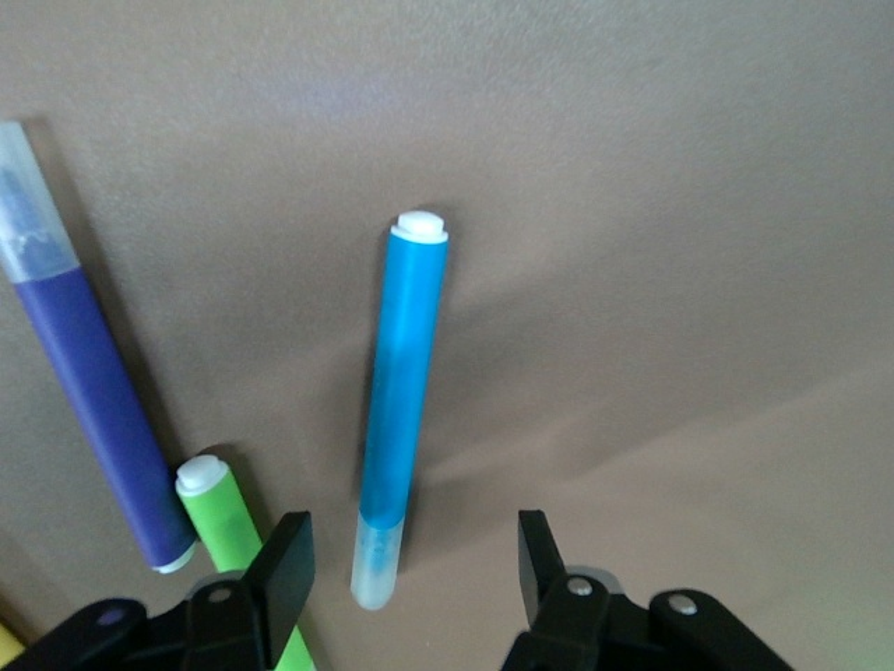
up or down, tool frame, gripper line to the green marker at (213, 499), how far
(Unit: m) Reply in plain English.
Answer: Moving 0.012 m up aligns it.
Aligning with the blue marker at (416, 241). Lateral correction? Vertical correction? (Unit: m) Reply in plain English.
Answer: Shift it 0.002 m to the right and 0.087 m up.
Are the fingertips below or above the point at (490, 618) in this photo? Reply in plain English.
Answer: The fingertips appear above the point at (490, 618) in the photo.
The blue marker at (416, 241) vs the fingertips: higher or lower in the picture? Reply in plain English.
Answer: In the picture, the blue marker at (416, 241) appears higher than the fingertips.
